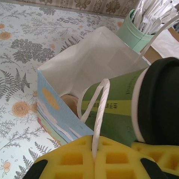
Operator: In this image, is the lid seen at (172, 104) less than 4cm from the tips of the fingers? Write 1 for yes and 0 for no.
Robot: 0
